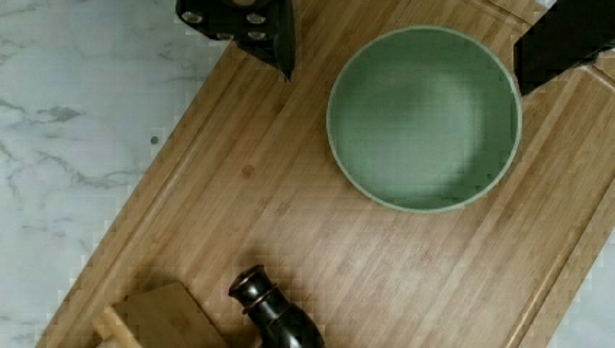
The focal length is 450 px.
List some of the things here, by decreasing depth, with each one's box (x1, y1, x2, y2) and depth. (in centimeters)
- bamboo cutting board: [39, 0, 615, 348], 32.4 cm
- green bowl: [326, 26, 522, 212], 31.7 cm
- black pepper grinder: [229, 265, 325, 348], 23.8 cm

